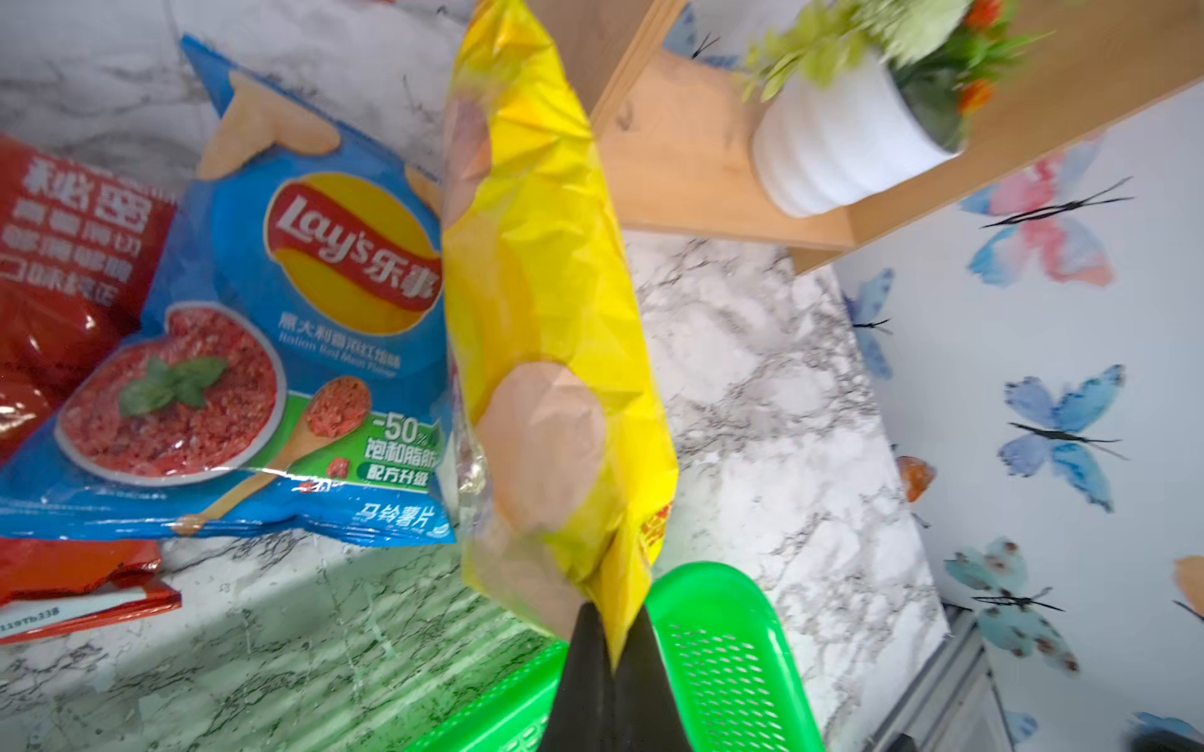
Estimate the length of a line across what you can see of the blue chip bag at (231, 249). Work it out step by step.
True size ~ 19.7 cm
Opposite edges: (226, 535), (235, 65)
Size in pixels = sqrt((235 - 226)**2 + (535 - 65)**2) = 470 px
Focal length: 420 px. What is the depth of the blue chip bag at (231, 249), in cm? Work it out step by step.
Depth = focal length * true size / size in pixels = 420 * 19.7 / 470 = 17.6 cm
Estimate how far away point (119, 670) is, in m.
0.19
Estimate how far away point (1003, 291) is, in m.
0.47
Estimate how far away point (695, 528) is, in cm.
36.4
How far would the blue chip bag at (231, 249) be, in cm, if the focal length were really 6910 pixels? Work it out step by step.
Depth = focal length * true size / size in pixels = 6910 * 19.7 / 470 = 289.6 cm
